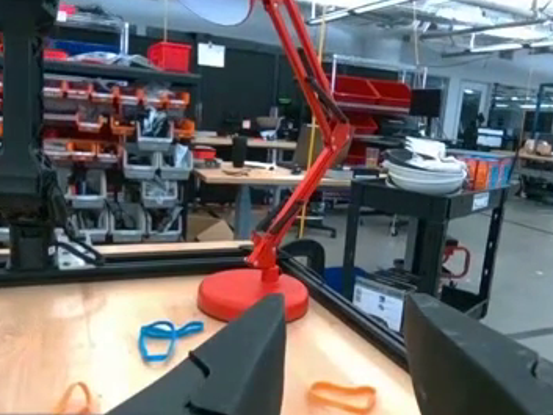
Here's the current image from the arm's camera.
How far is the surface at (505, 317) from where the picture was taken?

2.86 m

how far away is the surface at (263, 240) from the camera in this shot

0.67 m

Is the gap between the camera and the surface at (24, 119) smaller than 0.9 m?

Yes

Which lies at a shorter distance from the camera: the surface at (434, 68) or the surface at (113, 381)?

The surface at (113, 381)

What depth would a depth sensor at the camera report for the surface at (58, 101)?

2.17 m

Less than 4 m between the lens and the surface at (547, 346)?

Yes

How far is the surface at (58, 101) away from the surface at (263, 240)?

1.82 m

